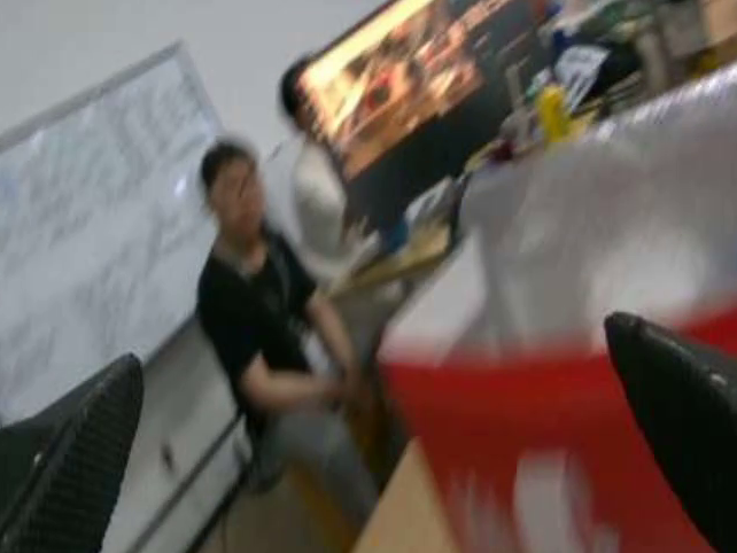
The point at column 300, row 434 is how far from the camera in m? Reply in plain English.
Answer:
Depth: 1.80 metres.
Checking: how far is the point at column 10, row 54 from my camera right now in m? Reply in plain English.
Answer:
Estimated at 2.29 metres.
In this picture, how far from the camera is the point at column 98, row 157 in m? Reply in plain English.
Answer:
About 2.44 metres.
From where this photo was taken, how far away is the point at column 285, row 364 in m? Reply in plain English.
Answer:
1.84 metres, roughly.
